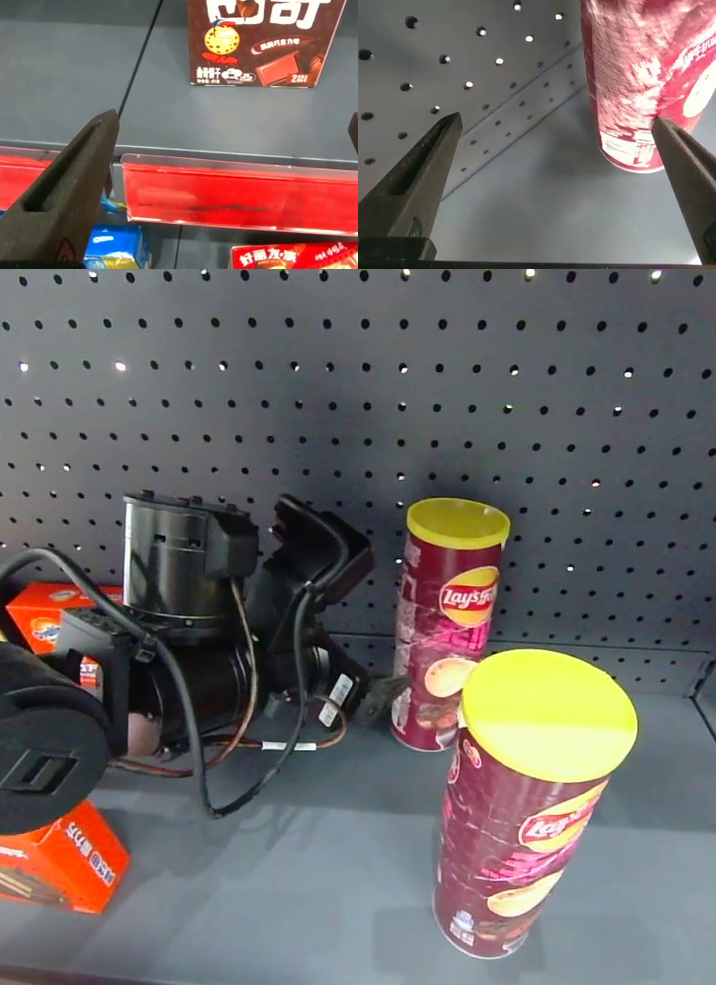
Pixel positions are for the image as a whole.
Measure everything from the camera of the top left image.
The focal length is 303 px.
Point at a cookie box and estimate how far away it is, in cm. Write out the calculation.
Position in the image: (262, 24)
Opposite edges: (188, 25), (338, 25)
Size in the image = 338 − 188 = 150 px
True size ≈ 8.8 cm
Distance from the camera = focal length × true size ÷ size in the image = 303 × 8.8 ÷ 150 = 17.8 cm
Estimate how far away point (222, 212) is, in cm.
18.7
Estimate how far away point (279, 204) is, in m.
0.181
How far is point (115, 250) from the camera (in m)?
0.428
